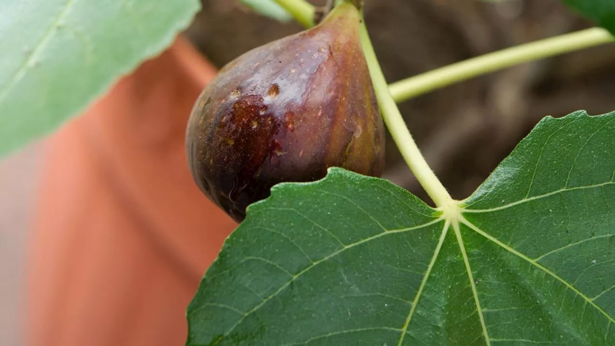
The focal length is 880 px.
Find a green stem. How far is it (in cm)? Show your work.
Location: (402, 129)
Endpoints: (362, 24), (439, 207)
Size in pixels = sqrt((439 - 362)^2 + (207 - 24)^2) = 199 px
True size: about 4.6 cm
Distance = focal length * true size / size in pixels = 880 * 4.6 / 199 = 20.3 cm
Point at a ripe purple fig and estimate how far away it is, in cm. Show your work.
Location: (286, 115)
Endpoints: (195, 179), (365, 61)
Size in pixels = sqrt((365 - 195)^2 + (179 - 61)^2) = 207 px
True size: about 4.5 cm
Distance = focal length * true size / size in pixels = 880 * 4.5 / 207 = 19.1 cm
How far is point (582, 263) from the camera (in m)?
0.192
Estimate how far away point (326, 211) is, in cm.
18.4
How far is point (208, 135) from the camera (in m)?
0.194
